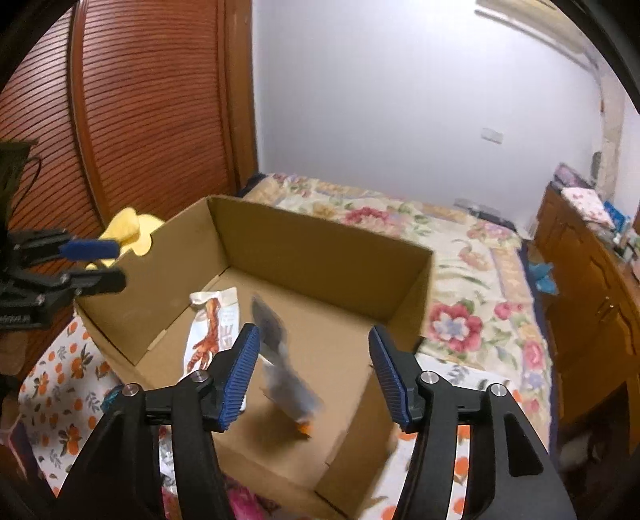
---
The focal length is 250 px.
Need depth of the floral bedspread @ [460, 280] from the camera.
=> ~29.3 in
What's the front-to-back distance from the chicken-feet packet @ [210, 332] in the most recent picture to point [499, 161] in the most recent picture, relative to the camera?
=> ~41.0 in
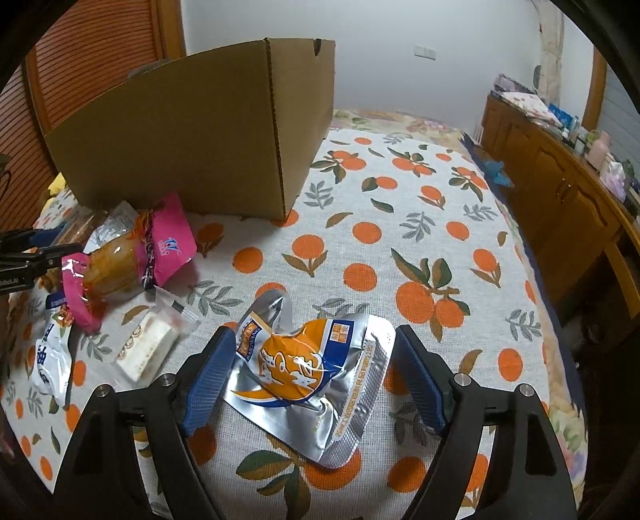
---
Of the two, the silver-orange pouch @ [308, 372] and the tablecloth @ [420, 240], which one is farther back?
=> the tablecloth
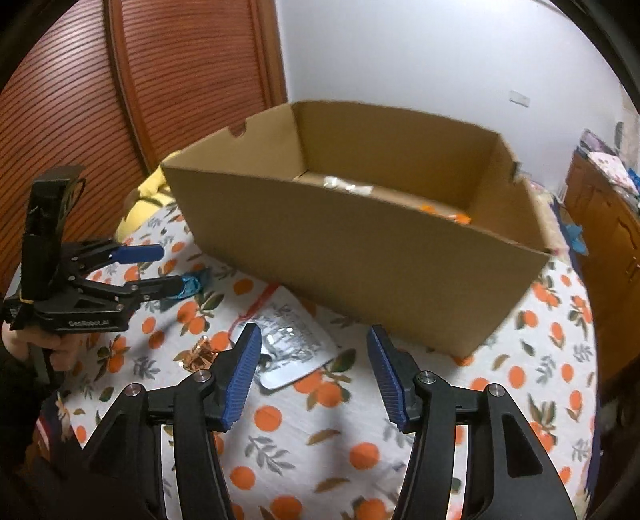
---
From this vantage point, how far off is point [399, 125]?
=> ~10.5 in
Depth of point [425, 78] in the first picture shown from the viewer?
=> ~47.5 in
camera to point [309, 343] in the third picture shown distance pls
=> ~7.1 in
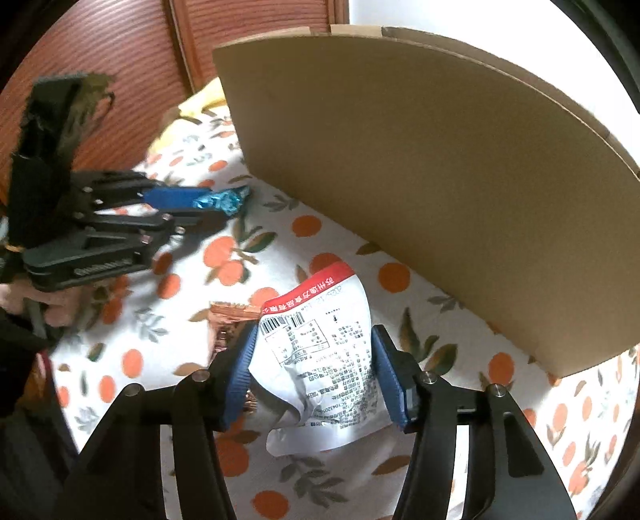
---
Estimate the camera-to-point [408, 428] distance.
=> ~2.4 in
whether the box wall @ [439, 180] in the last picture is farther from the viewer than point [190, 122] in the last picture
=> no
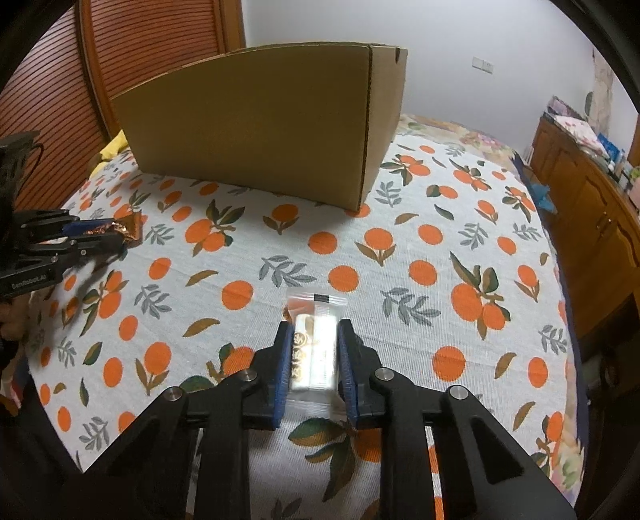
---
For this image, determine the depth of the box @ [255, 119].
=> ~5.8 in
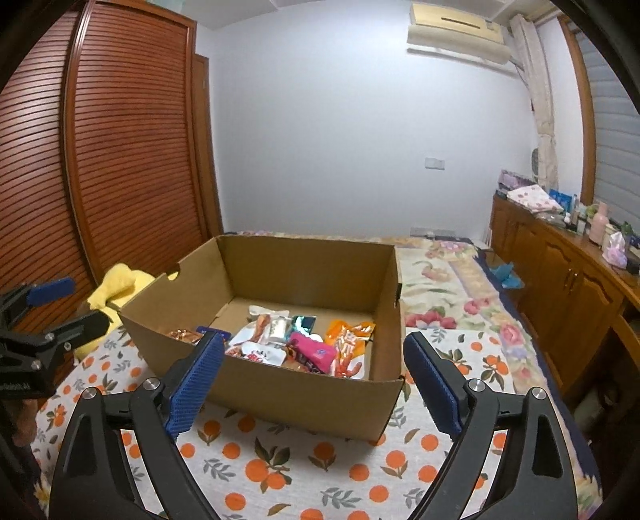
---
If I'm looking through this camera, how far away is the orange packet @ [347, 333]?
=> ~13.0 in
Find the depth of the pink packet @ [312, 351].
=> ~11.0 in
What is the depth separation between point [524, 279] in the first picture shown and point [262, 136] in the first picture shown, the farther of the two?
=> ~50.3 in
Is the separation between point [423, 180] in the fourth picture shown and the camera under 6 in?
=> yes
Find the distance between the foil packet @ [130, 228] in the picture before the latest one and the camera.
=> ~6.9 in
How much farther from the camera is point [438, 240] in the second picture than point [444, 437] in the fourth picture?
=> 4.5 in
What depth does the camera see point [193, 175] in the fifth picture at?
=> ~8.9 in
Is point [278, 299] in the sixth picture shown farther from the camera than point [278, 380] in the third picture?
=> yes
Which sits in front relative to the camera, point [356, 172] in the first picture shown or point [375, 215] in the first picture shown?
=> point [375, 215] in the first picture shown
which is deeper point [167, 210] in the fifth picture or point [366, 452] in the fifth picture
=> point [167, 210] in the fifth picture
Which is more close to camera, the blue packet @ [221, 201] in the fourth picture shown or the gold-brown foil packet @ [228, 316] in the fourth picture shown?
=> the gold-brown foil packet
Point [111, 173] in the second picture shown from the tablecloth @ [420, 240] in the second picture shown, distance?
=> ~10.6 in
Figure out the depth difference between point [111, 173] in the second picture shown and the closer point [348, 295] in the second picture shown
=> ~0.9 in
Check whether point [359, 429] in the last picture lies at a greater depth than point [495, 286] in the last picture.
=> no
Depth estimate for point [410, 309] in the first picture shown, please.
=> ~8.5 in
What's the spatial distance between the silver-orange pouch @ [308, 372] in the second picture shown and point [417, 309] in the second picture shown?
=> ~2.8 in
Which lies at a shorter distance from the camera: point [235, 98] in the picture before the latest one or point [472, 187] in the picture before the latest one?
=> point [235, 98] in the picture before the latest one
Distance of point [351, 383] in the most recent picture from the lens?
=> ~6.0 in
